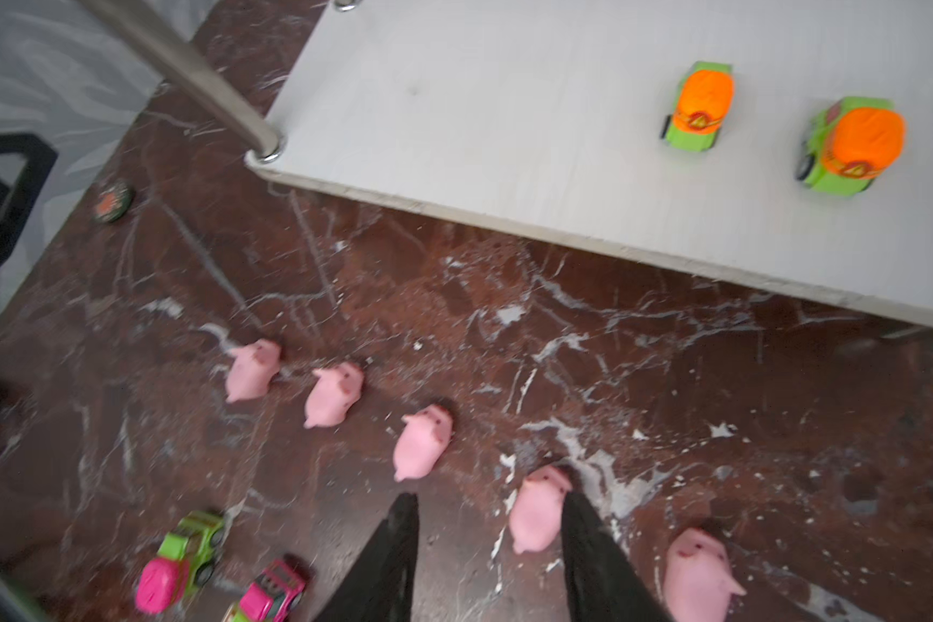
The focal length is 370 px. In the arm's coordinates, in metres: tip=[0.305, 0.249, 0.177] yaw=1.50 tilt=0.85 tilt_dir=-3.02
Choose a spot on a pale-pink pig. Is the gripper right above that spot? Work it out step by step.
Pale-pink pig: pixel (256, 360)
Where the gripper would land: (533, 473)
Gap right in the image ≈ -0.216 m
Gap up in the image ≈ 0.078 m
Image right, in the arm's axes = (cos(yaw), sin(yaw)) = (cos(1.50), sin(1.50)) = (0.071, 0.997)
Image up, in the arm's axes = (-sin(yaw), cos(yaw)) = (-0.997, 0.071)
Move = gap right · image right + gap up · image up = -0.216 · (0.071, 0.997) + 0.078 · (-0.997, 0.071) = (-0.093, -0.210) m
New position = tip + move = (0.305, 0.249) + (-0.093, -0.210) = (0.212, 0.039) m
Distance to move = √((-0.093)² + (-0.210)²) = 0.230 m
Lined up (within 0.02 m)? 0.230 ≥ 0.02, so no
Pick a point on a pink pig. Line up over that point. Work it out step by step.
Pink pig: pixel (425, 436)
Where the gripper would land: (533, 473)
Gap right in the image ≈ -0.070 m
Gap up in the image ≈ 0.021 m
Image right, in the arm's axes = (cos(yaw), sin(yaw)) = (cos(1.50), sin(1.50)) = (0.071, 0.997)
Image up, in the arm's axes = (-sin(yaw), cos(yaw)) = (-0.997, 0.071)
Move = gap right · image right + gap up · image up = -0.070 · (0.071, 0.997) + 0.021 · (-0.997, 0.071) = (-0.026, -0.068) m
New position = tip + move = (0.305, 0.249) + (-0.026, -0.068) = (0.279, 0.181) m
Distance to move = √((-0.026)² + (-0.068)²) = 0.073 m
Lined up before moving (within 0.02 m)? 0.073 ≥ 0.02, so no
